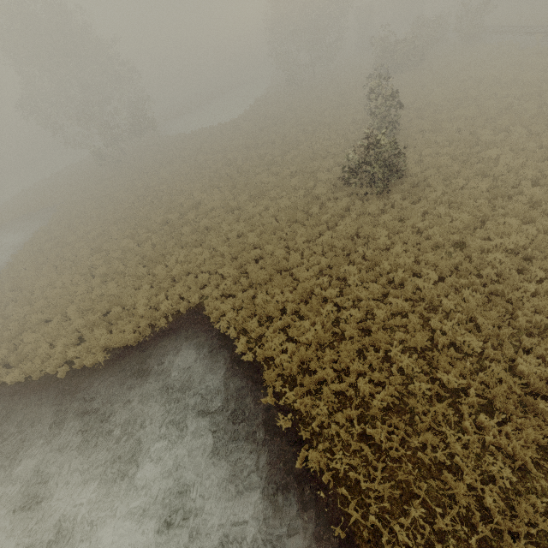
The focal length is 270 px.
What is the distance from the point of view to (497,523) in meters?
5.29

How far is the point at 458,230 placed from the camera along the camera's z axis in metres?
11.1

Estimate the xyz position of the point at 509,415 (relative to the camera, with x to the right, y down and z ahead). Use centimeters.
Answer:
(552, 331, 641)

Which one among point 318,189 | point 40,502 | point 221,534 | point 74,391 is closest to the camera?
point 221,534

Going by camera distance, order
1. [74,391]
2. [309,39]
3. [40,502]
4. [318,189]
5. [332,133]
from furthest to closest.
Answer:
[309,39] > [332,133] > [318,189] > [74,391] > [40,502]

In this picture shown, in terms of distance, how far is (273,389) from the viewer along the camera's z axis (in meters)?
8.57

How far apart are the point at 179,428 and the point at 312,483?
14.6ft

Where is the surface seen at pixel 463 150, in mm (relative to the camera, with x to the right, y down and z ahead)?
(9993, -6519, 14438)

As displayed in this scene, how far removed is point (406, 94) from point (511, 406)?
26864 mm

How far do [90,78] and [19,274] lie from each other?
28559mm

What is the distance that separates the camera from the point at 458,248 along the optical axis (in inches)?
412

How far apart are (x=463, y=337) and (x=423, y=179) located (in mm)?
9790

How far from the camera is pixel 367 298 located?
10039 millimetres

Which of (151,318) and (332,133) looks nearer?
(151,318)

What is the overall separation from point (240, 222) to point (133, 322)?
776 cm

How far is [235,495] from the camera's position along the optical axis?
697 cm

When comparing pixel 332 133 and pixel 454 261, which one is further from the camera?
pixel 332 133

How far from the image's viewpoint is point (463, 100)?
20.1 meters

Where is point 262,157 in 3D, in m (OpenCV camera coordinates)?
(-0.97, -9.82, 23.03)

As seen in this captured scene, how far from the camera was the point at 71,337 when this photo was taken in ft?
41.8

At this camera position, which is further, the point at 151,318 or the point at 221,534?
the point at 151,318
